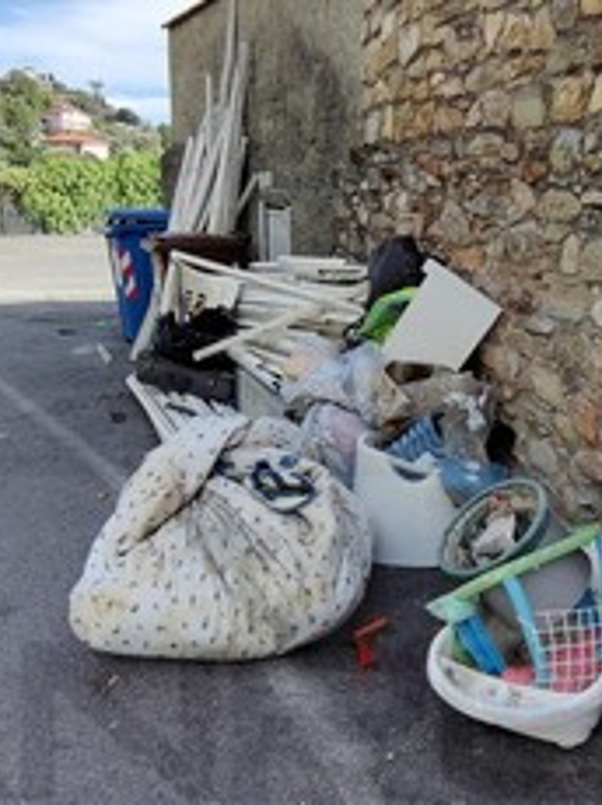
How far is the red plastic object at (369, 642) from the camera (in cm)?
264.8
